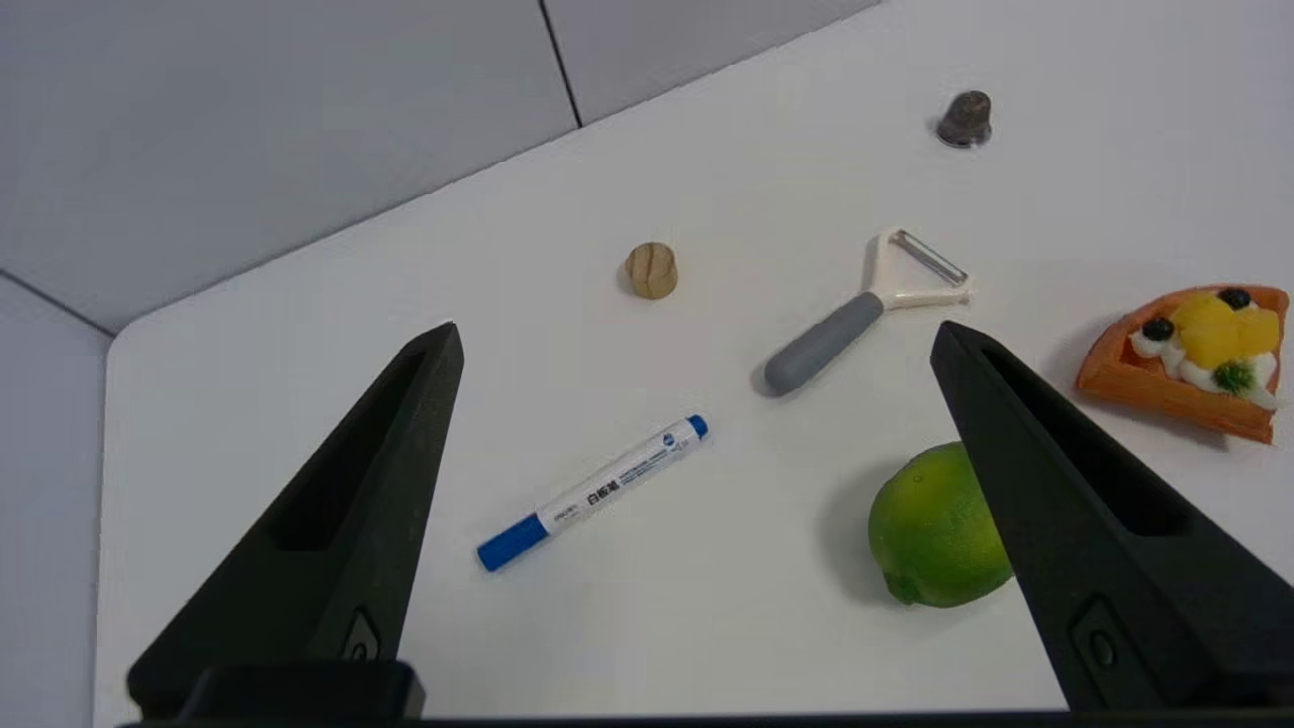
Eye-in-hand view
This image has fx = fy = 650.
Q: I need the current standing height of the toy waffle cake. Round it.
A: Roughly 6 cm.
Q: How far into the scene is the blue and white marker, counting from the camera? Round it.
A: Roughly 37 cm.
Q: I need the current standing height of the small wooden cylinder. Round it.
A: Roughly 2 cm.
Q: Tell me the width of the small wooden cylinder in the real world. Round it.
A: Roughly 3 cm.
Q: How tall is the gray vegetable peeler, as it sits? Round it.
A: Roughly 2 cm.
